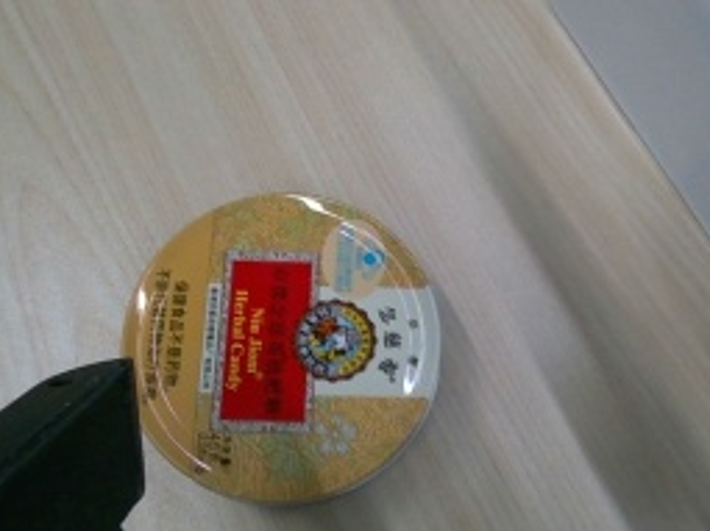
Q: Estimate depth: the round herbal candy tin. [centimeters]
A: About 13.3cm from the camera.
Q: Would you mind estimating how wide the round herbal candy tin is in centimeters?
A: About 6.8cm across.
